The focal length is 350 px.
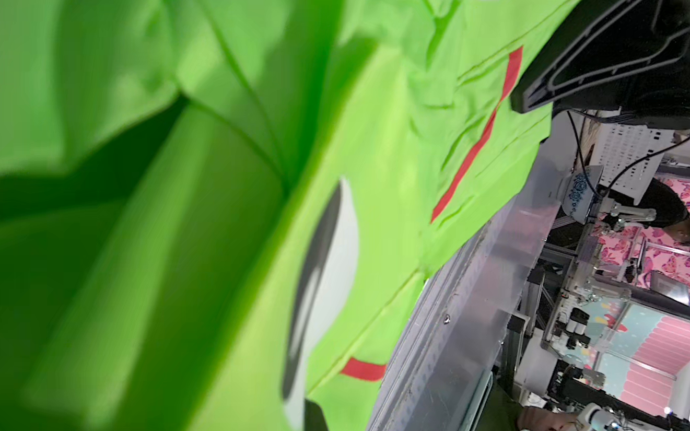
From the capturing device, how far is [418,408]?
1.246 ft

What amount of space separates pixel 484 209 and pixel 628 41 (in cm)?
8.6

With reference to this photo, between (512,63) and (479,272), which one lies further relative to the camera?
(479,272)

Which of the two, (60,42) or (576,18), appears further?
(576,18)

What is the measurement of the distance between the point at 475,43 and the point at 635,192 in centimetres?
99.1

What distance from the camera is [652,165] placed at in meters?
0.85

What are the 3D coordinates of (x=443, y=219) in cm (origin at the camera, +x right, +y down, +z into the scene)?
(4.0, 0.2, 15.6)

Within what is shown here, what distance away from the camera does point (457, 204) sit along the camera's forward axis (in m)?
0.16

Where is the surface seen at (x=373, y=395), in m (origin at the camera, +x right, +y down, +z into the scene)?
(0.012, 0.074, 0.154)

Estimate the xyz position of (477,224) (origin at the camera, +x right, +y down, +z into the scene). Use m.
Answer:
(0.068, 0.005, 0.199)

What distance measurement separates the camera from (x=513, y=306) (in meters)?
0.80

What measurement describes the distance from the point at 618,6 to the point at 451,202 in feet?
0.33

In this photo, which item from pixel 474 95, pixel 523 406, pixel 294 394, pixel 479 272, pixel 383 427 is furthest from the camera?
pixel 523 406

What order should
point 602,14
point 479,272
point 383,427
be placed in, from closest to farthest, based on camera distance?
point 602,14 → point 383,427 → point 479,272

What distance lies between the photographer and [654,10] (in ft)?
0.54

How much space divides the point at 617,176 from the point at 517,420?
566mm

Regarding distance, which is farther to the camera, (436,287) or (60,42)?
(436,287)

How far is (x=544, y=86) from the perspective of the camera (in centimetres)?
17.3

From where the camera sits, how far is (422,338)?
0.32 meters

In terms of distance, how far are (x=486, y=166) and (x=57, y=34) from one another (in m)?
0.16

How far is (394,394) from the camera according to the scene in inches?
11.97

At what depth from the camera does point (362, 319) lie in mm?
116

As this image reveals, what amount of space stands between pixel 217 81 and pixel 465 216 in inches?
5.82
